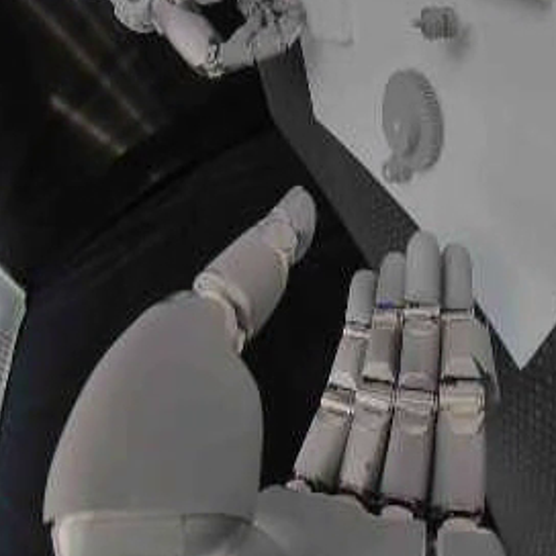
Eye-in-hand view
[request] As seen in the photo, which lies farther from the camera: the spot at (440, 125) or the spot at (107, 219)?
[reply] the spot at (107, 219)
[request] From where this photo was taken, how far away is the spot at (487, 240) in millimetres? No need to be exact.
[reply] 152mm
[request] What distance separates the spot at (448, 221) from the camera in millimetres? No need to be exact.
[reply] 191mm
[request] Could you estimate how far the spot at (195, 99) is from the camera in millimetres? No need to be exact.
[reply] 1199mm
